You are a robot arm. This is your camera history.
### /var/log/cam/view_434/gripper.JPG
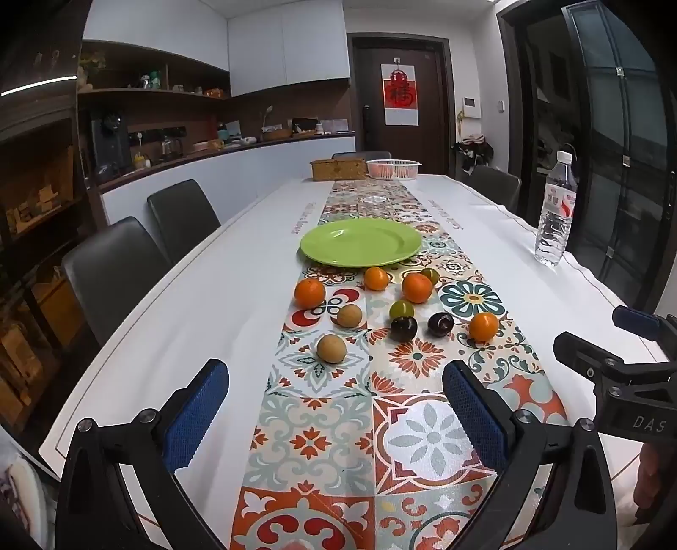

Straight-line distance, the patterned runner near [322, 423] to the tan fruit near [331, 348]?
7.2cm
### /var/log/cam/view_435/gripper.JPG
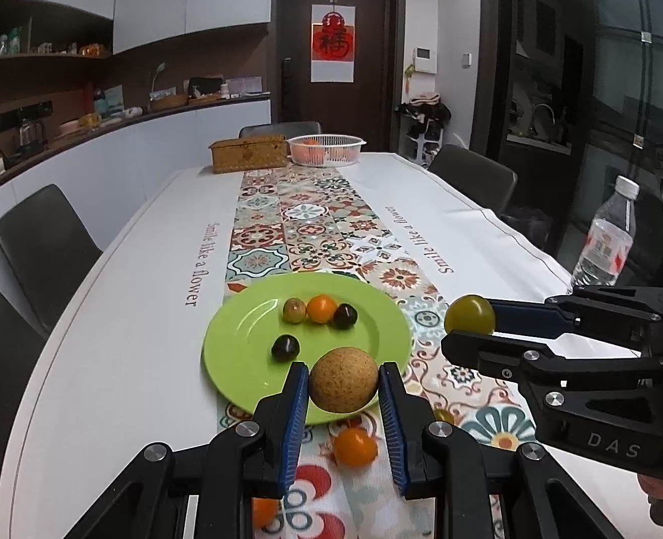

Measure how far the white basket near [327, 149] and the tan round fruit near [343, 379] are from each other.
91.8cm
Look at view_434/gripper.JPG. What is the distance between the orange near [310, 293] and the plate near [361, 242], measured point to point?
20.6cm
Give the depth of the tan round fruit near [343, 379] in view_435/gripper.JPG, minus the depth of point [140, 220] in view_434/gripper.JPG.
-71.1cm
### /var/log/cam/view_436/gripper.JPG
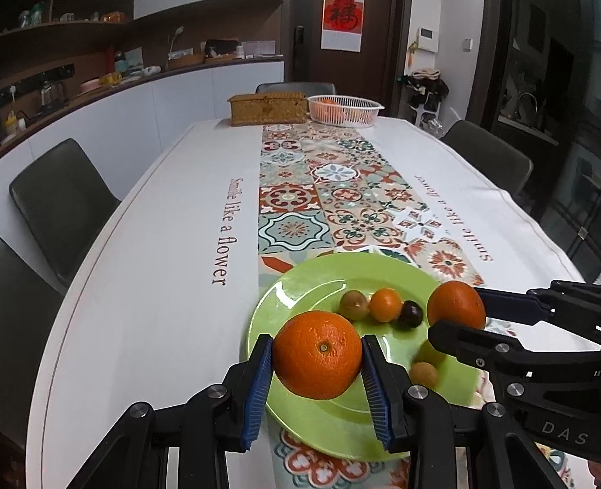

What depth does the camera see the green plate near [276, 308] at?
24.4cm
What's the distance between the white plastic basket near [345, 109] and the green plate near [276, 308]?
75.4cm
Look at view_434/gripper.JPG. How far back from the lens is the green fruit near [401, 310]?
27.6cm
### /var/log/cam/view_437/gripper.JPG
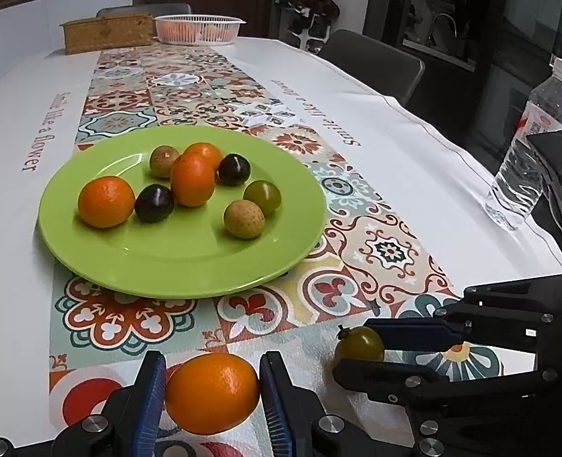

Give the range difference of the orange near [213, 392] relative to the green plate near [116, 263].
-8.4cm
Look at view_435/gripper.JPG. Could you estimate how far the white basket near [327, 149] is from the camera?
92.5cm
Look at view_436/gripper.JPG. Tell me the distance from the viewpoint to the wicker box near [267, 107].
78.8cm
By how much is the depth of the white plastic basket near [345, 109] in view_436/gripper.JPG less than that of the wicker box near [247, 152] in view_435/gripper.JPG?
14.5cm
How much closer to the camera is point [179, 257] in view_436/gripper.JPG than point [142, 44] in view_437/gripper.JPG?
46.3cm
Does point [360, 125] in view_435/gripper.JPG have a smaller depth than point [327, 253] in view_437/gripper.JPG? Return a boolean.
False
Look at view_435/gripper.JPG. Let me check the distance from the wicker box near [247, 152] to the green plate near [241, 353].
80.1cm
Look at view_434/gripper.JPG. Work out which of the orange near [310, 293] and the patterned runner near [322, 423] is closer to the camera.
The patterned runner
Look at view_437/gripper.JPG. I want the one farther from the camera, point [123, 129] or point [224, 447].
Point [123, 129]
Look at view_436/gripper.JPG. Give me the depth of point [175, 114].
152.2cm
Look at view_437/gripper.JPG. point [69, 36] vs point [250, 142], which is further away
Point [69, 36]
